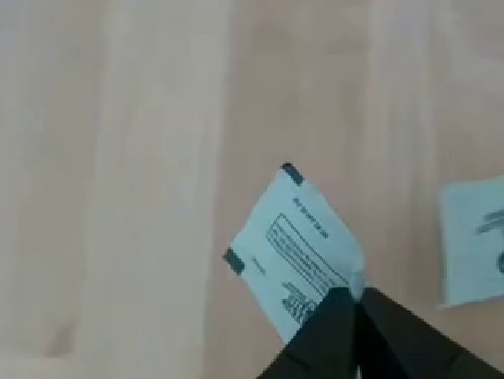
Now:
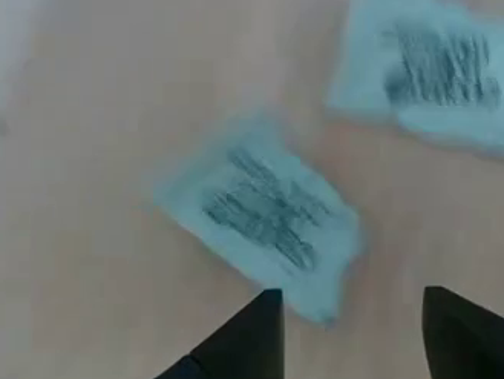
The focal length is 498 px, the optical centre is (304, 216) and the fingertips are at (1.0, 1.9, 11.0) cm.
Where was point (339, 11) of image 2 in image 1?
[433, 230]
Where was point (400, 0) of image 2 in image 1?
[485, 194]
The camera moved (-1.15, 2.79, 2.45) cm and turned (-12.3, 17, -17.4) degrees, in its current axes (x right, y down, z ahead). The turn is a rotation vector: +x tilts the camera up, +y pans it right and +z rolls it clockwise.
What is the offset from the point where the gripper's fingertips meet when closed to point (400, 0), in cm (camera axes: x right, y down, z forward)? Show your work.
Same point in image 1: (485, 194)
Lens distortion: small
With the camera's turn undone = (485, 194) rotated by (12.3, -17, 17.4) degrees = (348, 122)
Parallax in y = 122 - 0 = 122 px
Pixels from centre = 122 - 216 = -94 px
Depth = (focal length * move down - pixels from centre * move ahead) / parallax = (498 * 2.79 - (-94) * 2.45) / 122 = (1389.42 - (-230.3)) / 122 = 1619.72 / 122 = 13.3 cm
Right of the camera = (x - centre x) * depth / focal length = (400 - 304) * 13.3 / 498 = 2.6 cm
Down from the camera = (y - centre y) * depth / focal length = (0 - 216) * 13.3 / 498 = -5.8 cm
From the fingertips = (right, down, depth) - fingertips = (2.6, -5.8, 13.3) - (1.0, 1.9, 11.0) = (1.6, -7.7, 2.3) cm
Would the fingertips close on that exact spot? no
